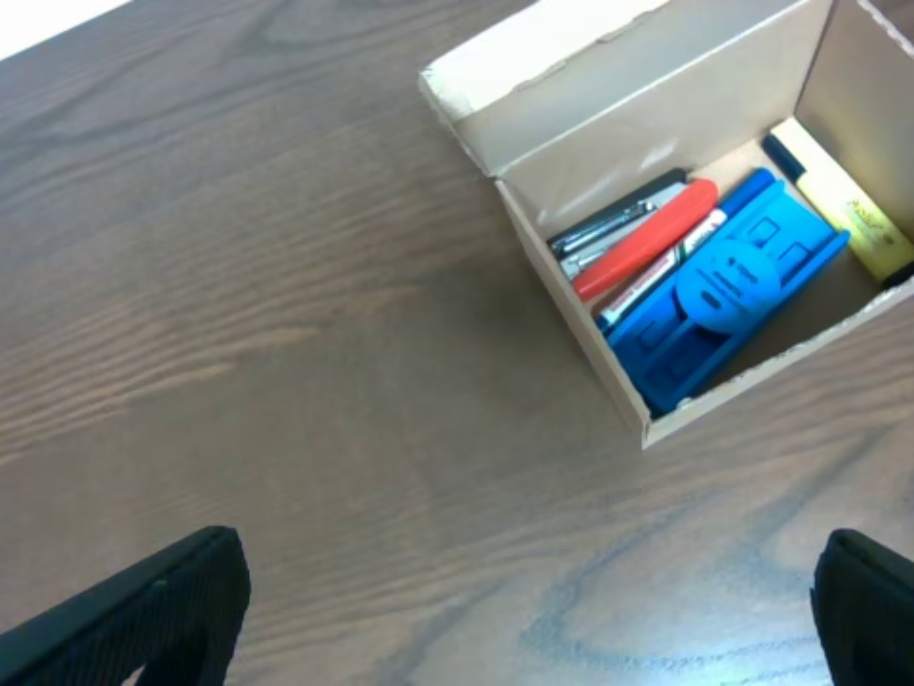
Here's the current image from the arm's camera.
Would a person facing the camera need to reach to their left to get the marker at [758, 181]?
yes
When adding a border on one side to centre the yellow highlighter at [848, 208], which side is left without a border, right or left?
left
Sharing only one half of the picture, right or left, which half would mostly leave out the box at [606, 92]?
left
